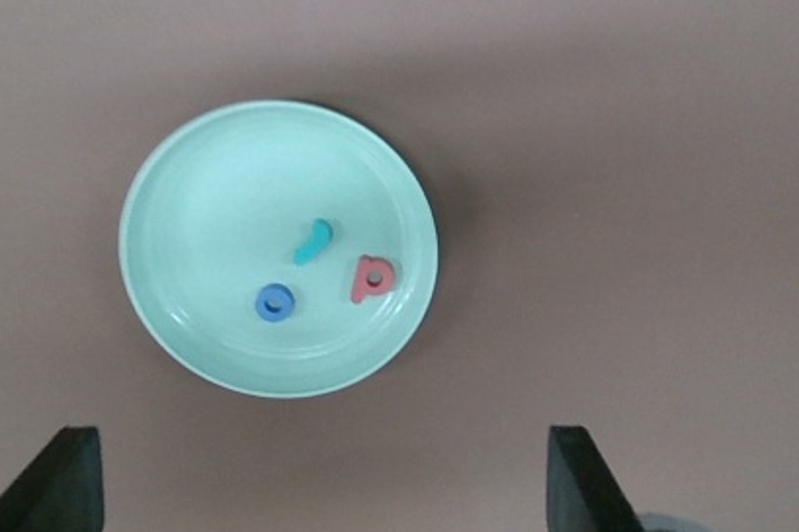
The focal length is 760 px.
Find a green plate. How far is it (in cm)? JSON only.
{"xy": [223, 206], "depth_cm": 48.8}
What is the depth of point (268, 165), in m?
0.481
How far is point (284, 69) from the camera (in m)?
0.470
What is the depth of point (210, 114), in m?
0.450
